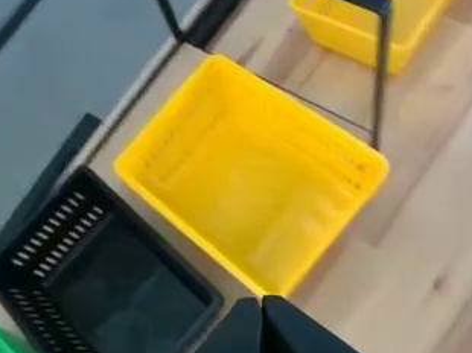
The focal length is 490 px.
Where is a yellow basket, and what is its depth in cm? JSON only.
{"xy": [251, 190], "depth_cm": 38.8}
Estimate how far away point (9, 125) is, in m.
1.742
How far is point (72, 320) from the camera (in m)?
0.391
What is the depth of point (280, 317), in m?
0.093
